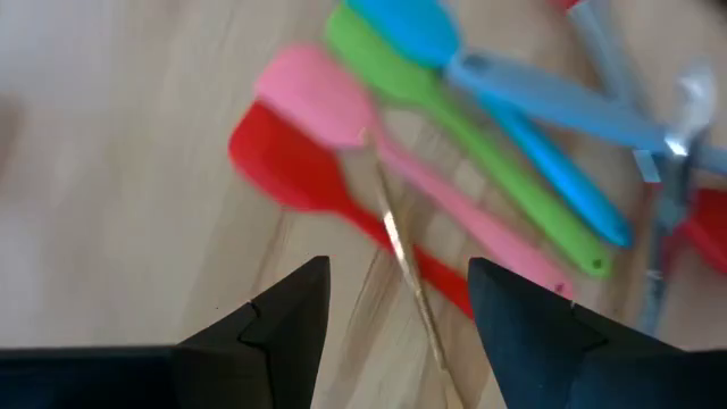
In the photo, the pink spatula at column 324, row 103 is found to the left of the gripper.
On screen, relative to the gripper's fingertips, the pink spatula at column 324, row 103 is higher.
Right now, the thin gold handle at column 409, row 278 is 9.7 centimetres from the gripper tips.
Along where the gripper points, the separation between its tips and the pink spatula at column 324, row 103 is 9.9 centimetres.
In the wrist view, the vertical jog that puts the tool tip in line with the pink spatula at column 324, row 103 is 4.1 centimetres up.
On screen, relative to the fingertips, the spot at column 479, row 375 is lower.
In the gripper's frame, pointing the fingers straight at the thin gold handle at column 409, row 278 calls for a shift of 1.3 centimetres right and 5.1 centimetres down.
